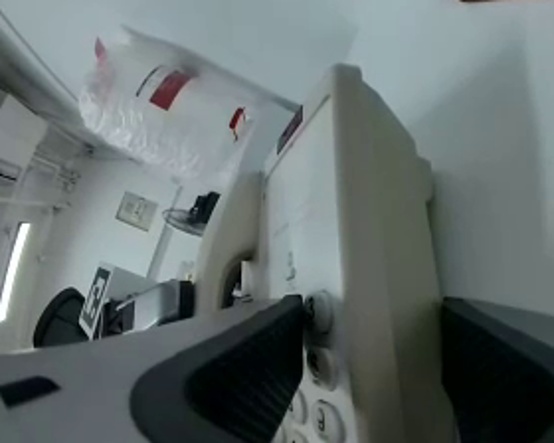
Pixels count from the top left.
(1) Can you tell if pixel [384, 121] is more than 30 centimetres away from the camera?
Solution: No
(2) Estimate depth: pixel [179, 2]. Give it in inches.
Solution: Depth: 22.1 inches.
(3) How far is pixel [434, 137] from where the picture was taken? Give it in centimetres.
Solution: Looks like 15.8 centimetres.
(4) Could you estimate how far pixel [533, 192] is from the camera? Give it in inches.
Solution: Roughly 3.3 inches.
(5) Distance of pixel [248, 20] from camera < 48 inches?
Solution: Yes
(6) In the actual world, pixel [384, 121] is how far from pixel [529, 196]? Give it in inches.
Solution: About 2.6 inches, straight-line.
